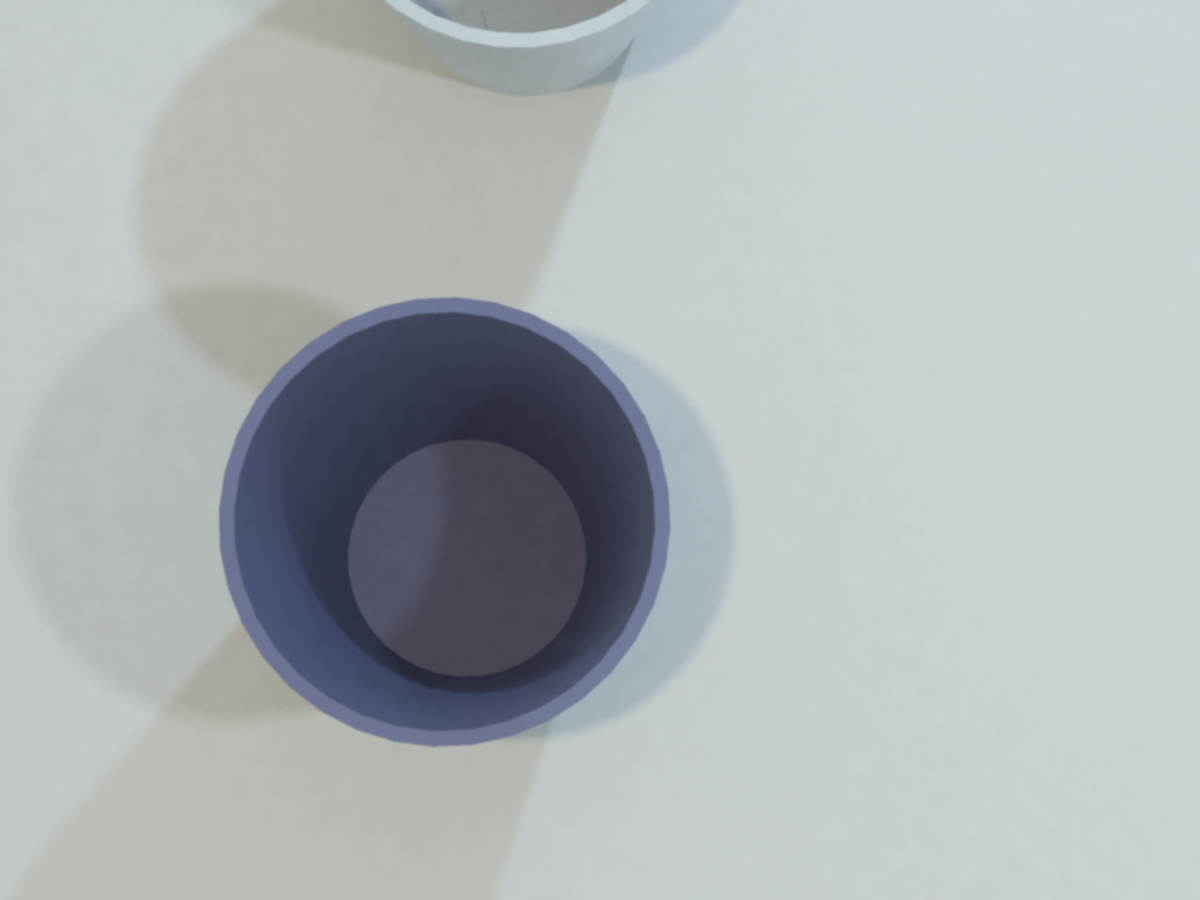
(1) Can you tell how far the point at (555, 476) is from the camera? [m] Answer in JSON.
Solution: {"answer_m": 0.544}
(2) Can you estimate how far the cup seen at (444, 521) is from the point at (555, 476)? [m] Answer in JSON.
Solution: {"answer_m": 0.028}
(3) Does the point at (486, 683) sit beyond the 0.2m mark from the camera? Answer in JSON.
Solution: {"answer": true}
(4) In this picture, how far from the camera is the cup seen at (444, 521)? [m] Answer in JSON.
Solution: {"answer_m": 0.544}
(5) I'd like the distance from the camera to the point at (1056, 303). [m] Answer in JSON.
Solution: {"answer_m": 0.556}
